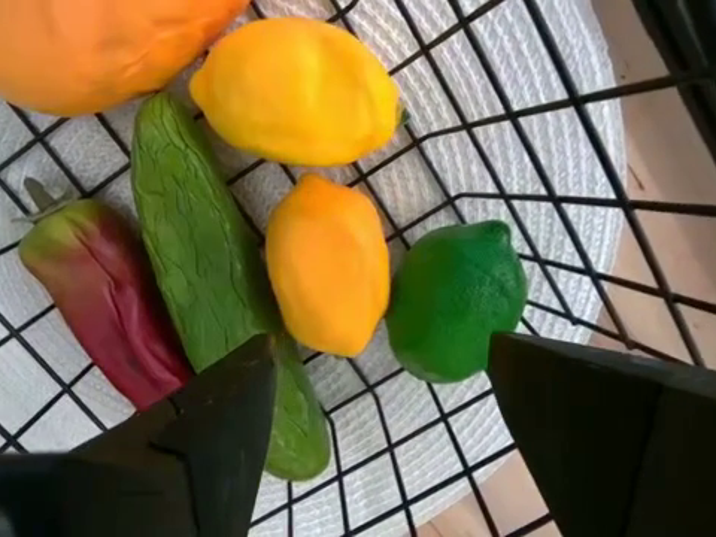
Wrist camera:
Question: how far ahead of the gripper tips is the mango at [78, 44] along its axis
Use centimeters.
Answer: 6.2 centimeters forward.

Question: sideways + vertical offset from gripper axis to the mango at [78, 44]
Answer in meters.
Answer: Shift 0.089 meters to the left and 0.069 meters up.

